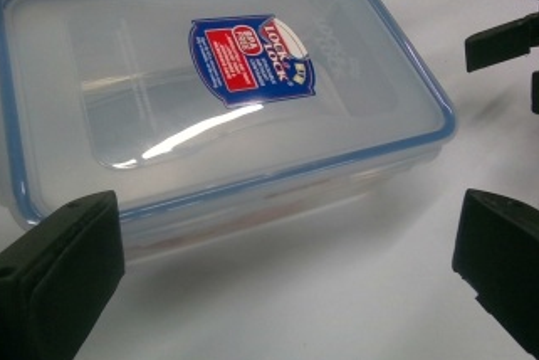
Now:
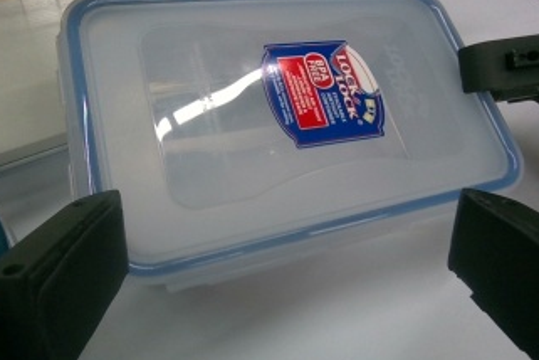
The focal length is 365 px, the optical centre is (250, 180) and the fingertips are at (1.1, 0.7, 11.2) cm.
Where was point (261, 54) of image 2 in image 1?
[188, 28]
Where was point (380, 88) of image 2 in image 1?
[309, 53]
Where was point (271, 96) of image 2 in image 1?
[199, 64]
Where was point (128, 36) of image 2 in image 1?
[55, 19]
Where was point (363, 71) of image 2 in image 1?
[292, 39]
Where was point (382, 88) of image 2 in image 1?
[311, 53]
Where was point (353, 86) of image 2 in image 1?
[282, 53]
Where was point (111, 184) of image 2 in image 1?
[36, 165]
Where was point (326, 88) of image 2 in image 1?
[255, 55]
